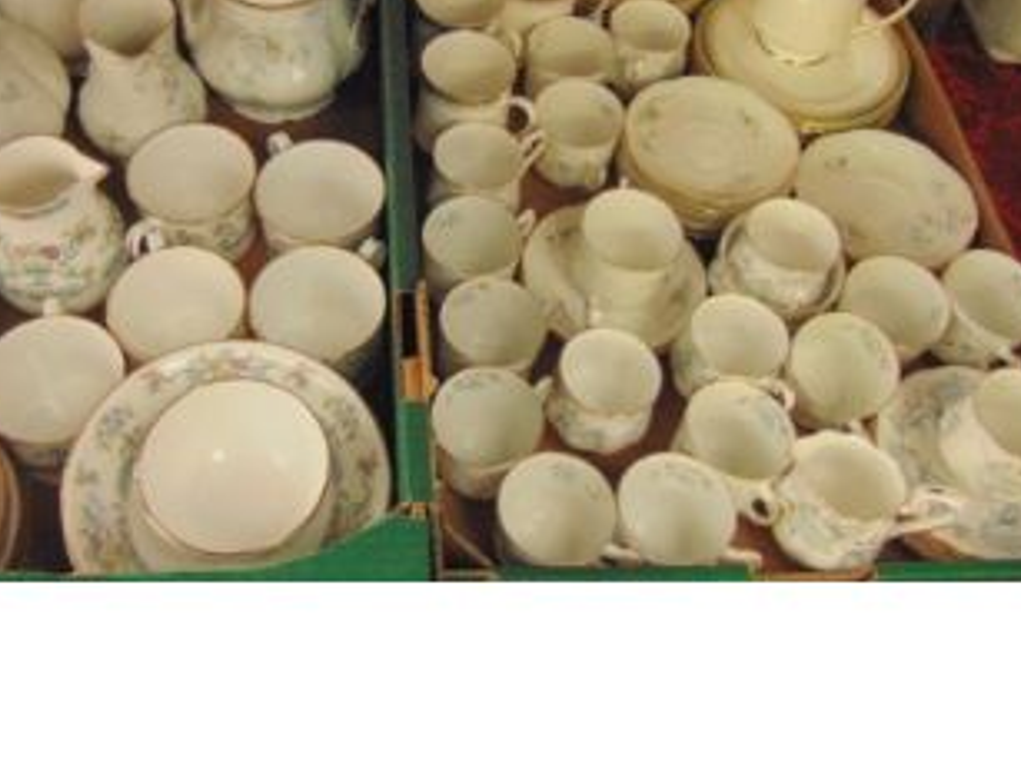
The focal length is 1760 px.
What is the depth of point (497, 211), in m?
0.998
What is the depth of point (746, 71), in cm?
107.8
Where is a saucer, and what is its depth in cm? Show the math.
Position in the image: (167, 387)
Edges: (64, 477), (367, 410)
Size in the image = √((367 − 64)² + (477 − 410)²) = 310 px
Actual size ≈ 15.4 cm
Distance from the camera = focal length × actual size / size in the image = 1760 × 15.4 / 310 = 87.4 cm
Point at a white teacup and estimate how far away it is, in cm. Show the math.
Position in the image: (231, 480)
Edges: (131, 533), (324, 434)
Size in the image = √((324 − 131)² + (533 − 434)²) = 217 px
Actual size ≈ 10.8 cm
Distance from the camera = focal length × actual size / size in the image = 1760 × 10.8 / 217 = 87.6 cm
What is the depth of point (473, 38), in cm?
105.9
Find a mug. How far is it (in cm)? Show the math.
Position in the image: (849, 503)
Edges: (769, 507), (962, 503)
Size in the image = √((962 − 769)² + (507 − 503)²) = 193 px
Actual size ≈ 9.7 cm
Distance from the camera = focal length × actual size / size in the image = 1760 × 9.7 / 193 = 88.5 cm
